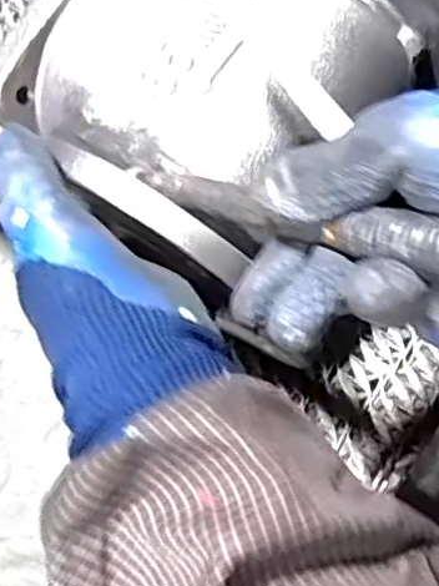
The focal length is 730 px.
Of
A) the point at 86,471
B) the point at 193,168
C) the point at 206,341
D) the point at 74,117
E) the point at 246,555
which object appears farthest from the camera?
the point at 74,117

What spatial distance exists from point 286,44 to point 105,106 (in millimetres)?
94

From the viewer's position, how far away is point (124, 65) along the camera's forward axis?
36.6 centimetres

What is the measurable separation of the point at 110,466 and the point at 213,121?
186mm

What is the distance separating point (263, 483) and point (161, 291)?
9.1cm

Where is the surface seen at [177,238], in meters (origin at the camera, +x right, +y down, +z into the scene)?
(-0.016, -0.022, 0.302)

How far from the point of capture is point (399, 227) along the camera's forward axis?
0.228m

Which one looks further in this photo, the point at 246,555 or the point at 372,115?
the point at 372,115

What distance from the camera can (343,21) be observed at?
1.156ft

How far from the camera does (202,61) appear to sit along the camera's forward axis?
1.157ft

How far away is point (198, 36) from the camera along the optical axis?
0.359 m

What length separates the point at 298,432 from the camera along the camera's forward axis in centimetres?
24.5

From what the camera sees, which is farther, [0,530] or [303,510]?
[0,530]

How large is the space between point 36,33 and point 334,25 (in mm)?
148

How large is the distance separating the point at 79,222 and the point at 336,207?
0.095m

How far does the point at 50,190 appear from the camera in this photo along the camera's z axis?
0.280 m

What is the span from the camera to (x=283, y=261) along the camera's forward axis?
0.278 m

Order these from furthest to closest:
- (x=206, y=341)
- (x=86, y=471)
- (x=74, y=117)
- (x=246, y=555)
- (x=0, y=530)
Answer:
(x=0, y=530) > (x=74, y=117) > (x=206, y=341) > (x=86, y=471) > (x=246, y=555)

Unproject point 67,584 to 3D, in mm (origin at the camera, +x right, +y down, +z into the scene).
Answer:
(-43, 83, 223)

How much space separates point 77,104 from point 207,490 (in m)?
0.230

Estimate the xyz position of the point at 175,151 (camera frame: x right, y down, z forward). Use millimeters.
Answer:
(-20, -66, 344)

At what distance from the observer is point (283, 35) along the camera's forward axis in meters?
0.351
